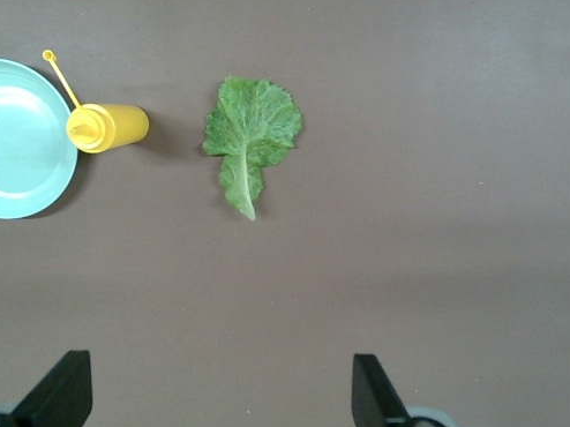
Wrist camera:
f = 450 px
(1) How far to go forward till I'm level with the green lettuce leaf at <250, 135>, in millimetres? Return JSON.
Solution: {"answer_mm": 402}
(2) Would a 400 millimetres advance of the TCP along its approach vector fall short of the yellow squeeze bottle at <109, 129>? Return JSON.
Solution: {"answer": false}
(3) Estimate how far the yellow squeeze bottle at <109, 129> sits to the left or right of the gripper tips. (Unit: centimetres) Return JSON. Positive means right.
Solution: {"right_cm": -12.8}
